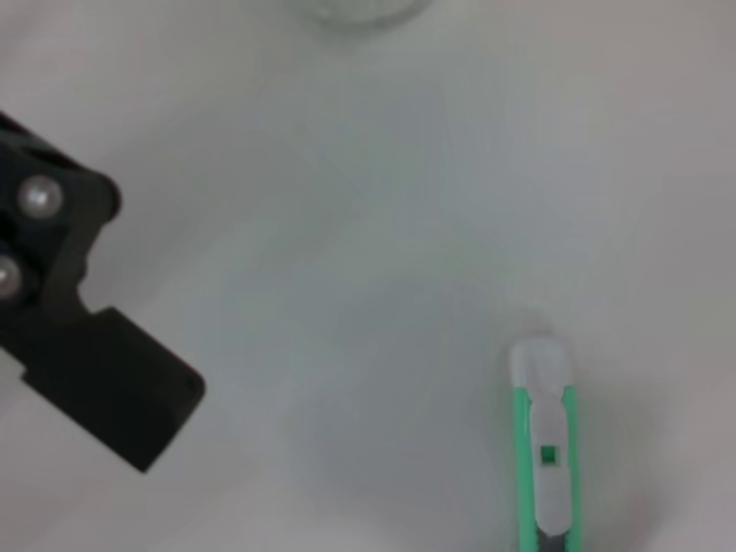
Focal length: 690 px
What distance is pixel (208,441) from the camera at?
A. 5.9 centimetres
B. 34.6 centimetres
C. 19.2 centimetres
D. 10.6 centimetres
C
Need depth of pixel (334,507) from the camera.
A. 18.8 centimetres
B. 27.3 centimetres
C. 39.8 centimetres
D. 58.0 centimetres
A
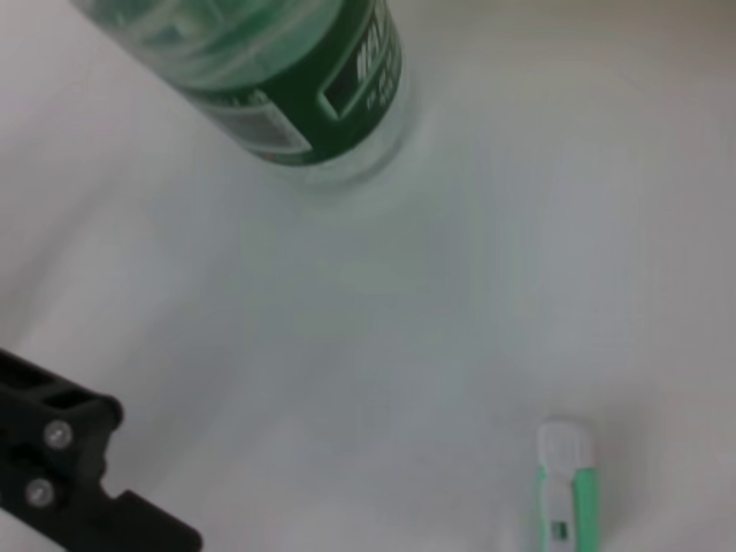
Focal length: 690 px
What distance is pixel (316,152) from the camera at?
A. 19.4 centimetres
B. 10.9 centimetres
A
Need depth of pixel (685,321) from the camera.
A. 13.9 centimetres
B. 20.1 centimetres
B
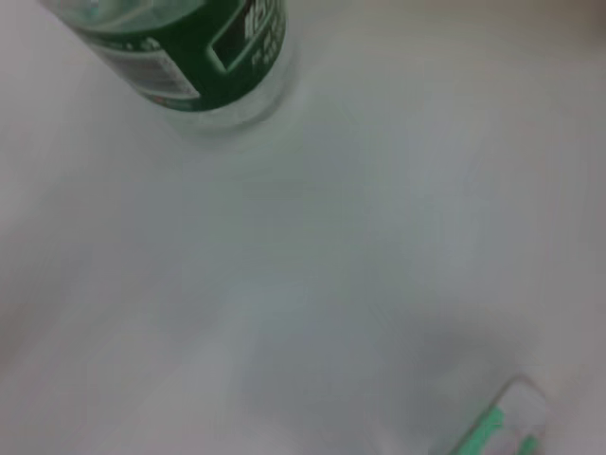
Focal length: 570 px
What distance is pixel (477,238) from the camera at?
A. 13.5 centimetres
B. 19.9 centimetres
B
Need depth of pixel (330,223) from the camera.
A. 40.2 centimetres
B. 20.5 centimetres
B
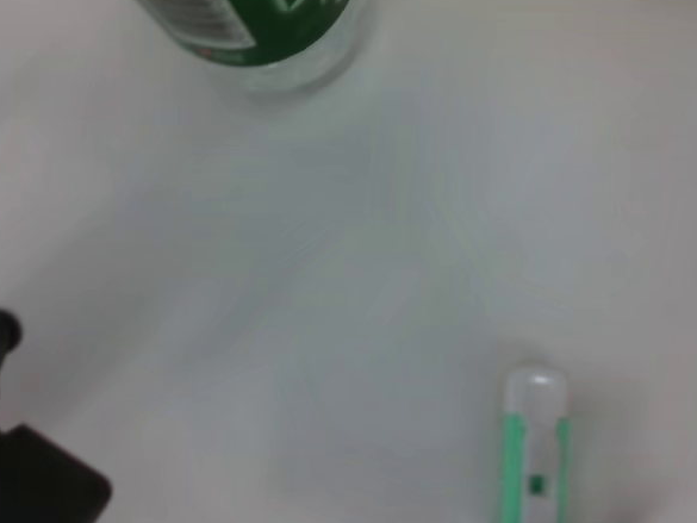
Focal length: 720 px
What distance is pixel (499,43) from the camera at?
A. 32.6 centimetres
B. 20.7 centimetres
B
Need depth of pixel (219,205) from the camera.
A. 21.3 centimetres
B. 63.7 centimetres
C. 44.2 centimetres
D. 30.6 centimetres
A
